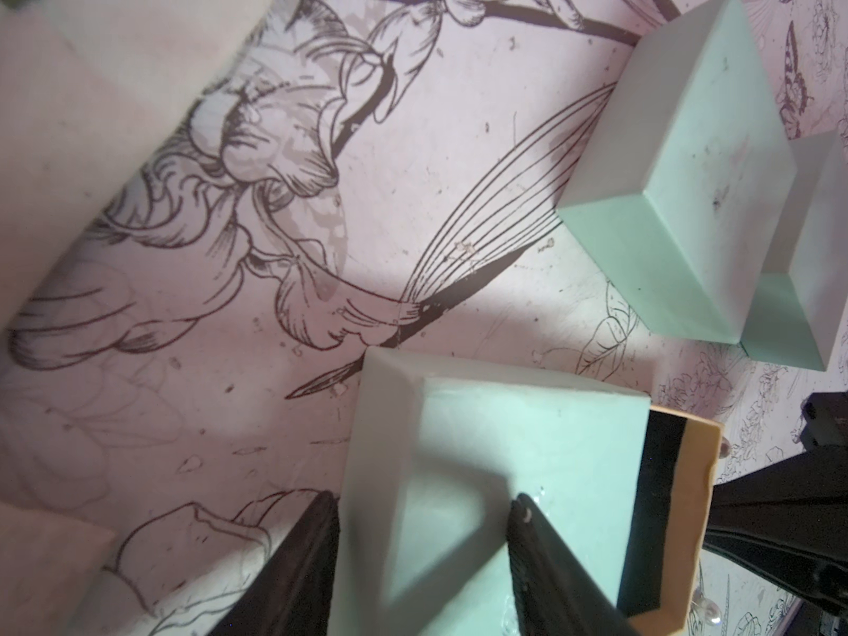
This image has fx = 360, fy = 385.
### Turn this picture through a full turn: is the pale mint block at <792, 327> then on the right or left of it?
right

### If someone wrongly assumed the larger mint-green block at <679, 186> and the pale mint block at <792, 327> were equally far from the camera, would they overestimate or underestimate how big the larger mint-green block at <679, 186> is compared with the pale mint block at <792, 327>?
overestimate

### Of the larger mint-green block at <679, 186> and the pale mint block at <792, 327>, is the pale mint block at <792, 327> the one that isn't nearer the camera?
yes

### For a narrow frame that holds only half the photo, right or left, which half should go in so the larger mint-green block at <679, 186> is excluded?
left

